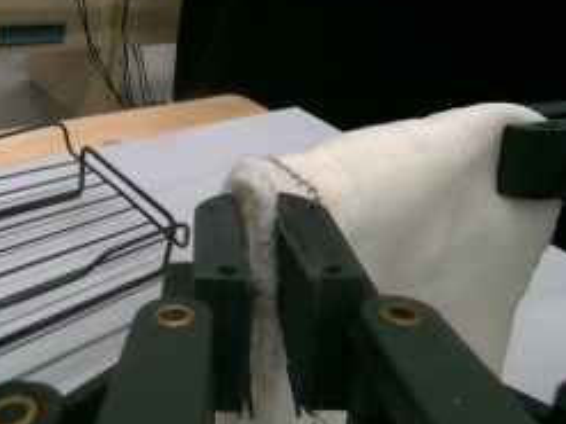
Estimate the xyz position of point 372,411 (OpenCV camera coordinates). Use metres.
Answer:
(0.012, 0.028, 0.074)

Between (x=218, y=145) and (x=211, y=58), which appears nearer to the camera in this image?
(x=218, y=145)

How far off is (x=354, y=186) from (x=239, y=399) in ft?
0.189

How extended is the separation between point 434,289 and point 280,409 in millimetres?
94

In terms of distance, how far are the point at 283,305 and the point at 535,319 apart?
1.184 ft

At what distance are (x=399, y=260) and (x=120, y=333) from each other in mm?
190

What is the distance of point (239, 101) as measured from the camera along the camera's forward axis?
0.671m

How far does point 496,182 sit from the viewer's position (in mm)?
172

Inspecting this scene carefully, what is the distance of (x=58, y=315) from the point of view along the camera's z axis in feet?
0.894

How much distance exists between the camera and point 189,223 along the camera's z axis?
38.7 centimetres

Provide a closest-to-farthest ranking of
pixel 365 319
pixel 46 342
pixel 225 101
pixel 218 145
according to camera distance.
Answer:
pixel 365 319 → pixel 46 342 → pixel 218 145 → pixel 225 101

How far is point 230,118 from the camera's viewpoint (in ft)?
2.019

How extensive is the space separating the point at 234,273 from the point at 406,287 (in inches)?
3.58

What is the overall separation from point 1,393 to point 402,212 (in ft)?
0.351

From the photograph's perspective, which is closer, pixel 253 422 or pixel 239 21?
pixel 253 422

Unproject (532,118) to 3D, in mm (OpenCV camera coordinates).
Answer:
(78, -30, 170)

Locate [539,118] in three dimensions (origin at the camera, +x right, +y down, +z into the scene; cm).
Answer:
(8.0, -3.0, 17.1)

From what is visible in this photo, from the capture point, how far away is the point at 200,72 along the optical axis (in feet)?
4.820

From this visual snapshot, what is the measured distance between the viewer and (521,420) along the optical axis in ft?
0.177

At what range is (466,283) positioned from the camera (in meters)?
0.179

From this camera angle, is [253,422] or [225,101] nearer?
[253,422]

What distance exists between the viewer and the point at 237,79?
1.543m

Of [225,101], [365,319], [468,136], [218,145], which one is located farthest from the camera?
[225,101]
